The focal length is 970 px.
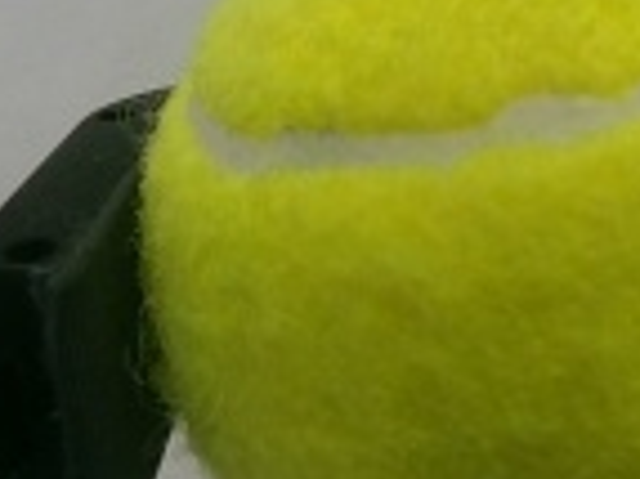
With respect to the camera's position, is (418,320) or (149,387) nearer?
(418,320)

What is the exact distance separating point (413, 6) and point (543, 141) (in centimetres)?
1.4

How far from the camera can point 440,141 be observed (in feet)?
0.212

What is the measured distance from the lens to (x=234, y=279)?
73 millimetres

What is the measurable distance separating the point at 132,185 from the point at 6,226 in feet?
0.039

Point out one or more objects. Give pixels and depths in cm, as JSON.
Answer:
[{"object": "held tennis ball", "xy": [566, 239], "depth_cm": 6.1}]

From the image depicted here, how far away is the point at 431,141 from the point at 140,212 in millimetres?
34

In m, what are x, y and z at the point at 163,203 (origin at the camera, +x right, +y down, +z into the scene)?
(-0.012, -0.003, 0.082)

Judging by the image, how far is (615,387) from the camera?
0.203 feet

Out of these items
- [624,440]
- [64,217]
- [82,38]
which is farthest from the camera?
[82,38]

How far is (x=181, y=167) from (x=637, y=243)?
0.120ft

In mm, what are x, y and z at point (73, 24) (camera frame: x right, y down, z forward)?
(-42, -38, 179)

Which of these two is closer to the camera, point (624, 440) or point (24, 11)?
point (624, 440)

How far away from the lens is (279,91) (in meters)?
0.071

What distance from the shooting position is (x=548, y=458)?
64 mm

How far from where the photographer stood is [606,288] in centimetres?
6.1

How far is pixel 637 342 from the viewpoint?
0.061 metres

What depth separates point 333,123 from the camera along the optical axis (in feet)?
0.225
